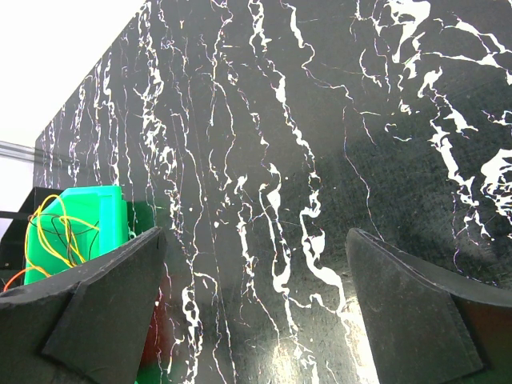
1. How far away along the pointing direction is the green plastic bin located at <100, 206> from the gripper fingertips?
18 centimeters
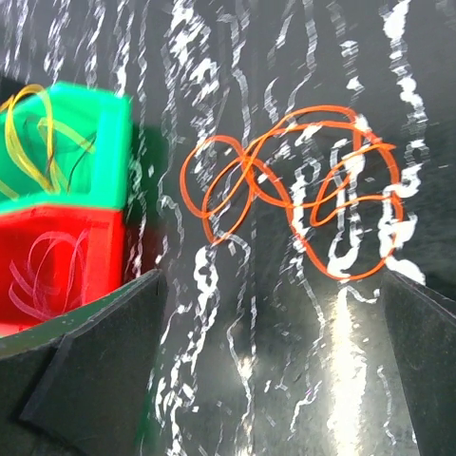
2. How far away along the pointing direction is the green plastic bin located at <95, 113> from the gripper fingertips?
27 centimeters
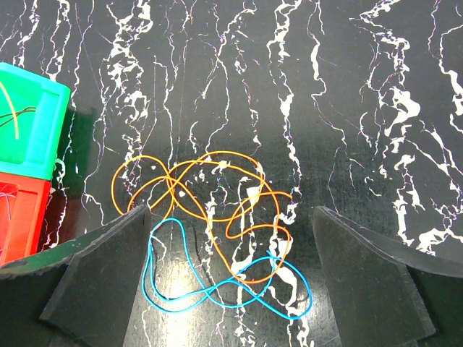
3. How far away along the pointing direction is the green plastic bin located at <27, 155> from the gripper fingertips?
14 centimeters
